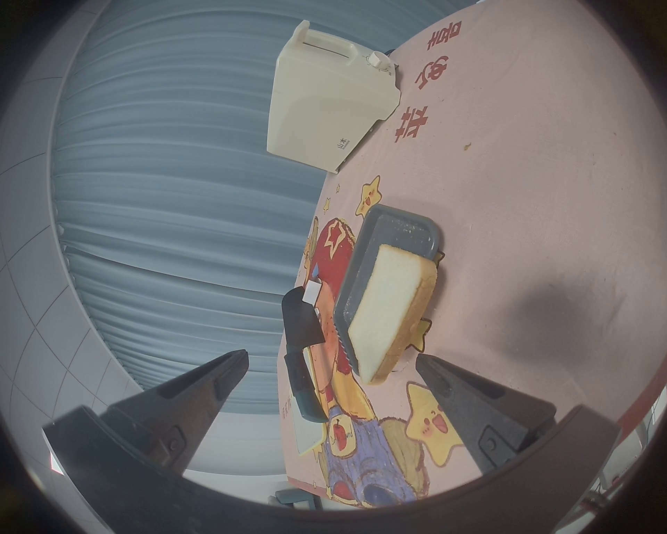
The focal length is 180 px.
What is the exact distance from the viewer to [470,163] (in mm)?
97

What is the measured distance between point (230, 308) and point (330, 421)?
1.243m

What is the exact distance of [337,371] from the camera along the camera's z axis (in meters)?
0.232

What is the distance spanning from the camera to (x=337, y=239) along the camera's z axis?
0.308 meters

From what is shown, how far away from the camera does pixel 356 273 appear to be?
21.3 centimetres

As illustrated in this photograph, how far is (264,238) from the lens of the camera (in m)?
1.016

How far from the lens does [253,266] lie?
1.093 m

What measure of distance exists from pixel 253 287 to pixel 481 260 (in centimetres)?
122.8

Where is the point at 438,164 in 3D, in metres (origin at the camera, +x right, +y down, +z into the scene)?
(0.088, -0.085, 0.125)

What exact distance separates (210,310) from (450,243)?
1502mm

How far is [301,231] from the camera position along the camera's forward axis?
1.034 m

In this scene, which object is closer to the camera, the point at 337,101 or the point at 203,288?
the point at 337,101

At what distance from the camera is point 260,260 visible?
42.45 inches

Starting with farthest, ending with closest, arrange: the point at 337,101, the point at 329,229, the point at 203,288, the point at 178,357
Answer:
the point at 178,357
the point at 203,288
the point at 329,229
the point at 337,101

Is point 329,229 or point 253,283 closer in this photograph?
point 329,229

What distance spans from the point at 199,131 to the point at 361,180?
95.0 centimetres

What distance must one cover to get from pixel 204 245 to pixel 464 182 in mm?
1198

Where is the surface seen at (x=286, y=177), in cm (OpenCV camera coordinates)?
(-24.3, -46.2, 85.7)

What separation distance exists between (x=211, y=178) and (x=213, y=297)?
786 mm

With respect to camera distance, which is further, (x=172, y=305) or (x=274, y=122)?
(x=172, y=305)

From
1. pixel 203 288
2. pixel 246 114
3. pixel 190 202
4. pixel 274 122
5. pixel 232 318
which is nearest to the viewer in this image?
pixel 274 122

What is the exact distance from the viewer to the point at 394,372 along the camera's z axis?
13.8 centimetres

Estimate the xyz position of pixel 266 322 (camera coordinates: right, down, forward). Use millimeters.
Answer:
(-531, 443, 1356)
